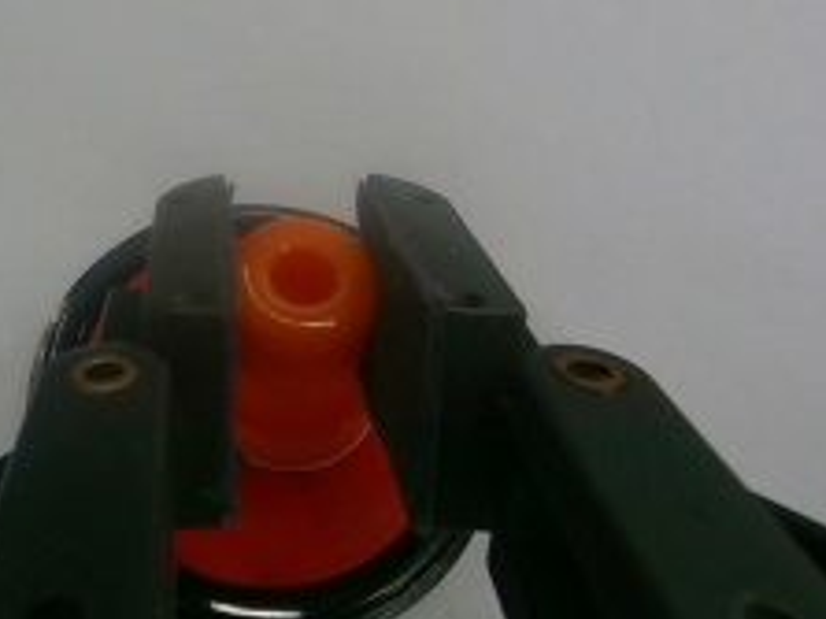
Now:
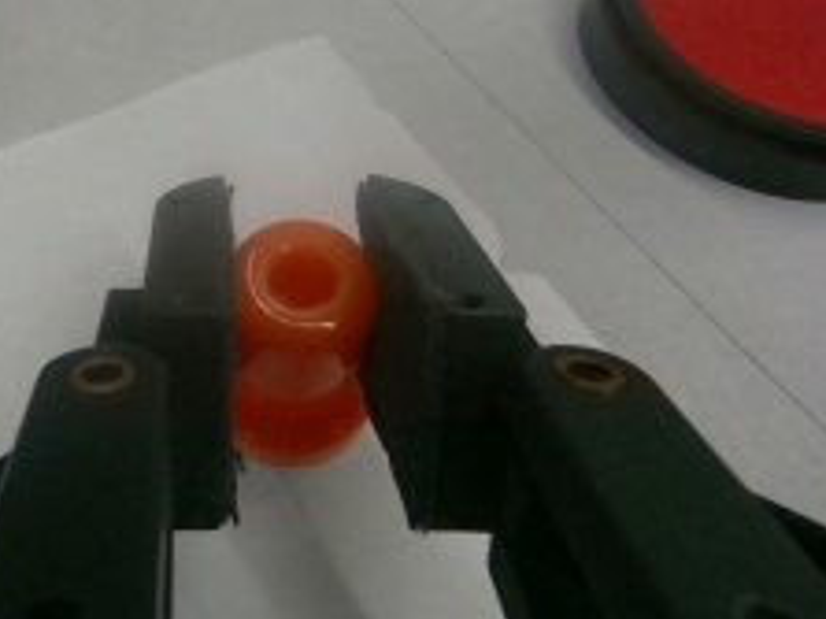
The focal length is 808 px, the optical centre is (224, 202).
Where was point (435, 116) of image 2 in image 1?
out of view
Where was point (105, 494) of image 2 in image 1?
on the gripper
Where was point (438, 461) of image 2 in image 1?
on the gripper
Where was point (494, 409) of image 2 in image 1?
on the gripper
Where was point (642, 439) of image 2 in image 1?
on the gripper
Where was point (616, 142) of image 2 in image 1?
hidden
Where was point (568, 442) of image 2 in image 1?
on the gripper
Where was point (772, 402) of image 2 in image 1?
out of view
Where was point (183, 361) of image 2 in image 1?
on the gripper
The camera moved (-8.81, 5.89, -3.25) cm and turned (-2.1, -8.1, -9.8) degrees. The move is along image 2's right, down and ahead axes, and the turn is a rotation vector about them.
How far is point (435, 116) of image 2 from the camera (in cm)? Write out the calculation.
In image 1: out of view, so can't triangulate
Depth: about 15.1 cm
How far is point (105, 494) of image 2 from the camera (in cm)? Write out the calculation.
In image 1: it moves with the camera, so can't triangulate
Depth: about 4.8 cm
